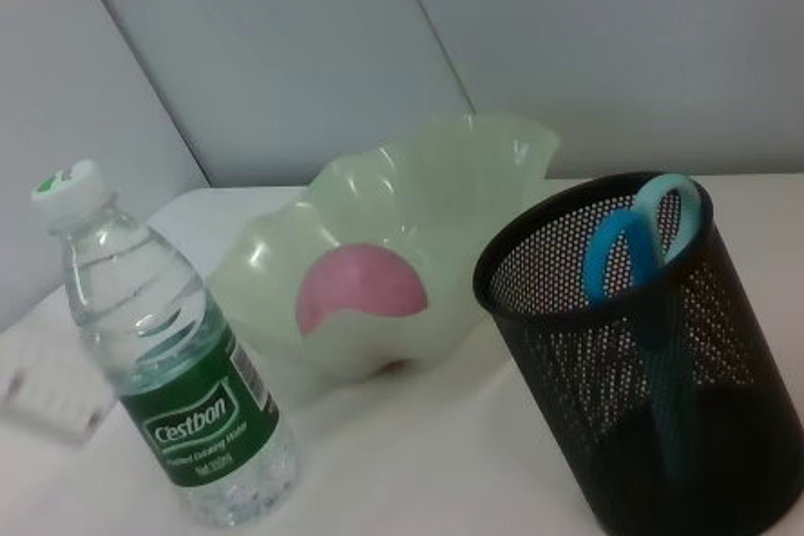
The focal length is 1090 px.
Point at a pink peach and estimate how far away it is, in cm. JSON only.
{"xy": [348, 294], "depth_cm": 53.9}
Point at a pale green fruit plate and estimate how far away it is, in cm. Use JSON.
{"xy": [449, 187], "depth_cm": 65.9}
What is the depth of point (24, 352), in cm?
84.5
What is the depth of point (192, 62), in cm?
92.5
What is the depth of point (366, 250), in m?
0.560
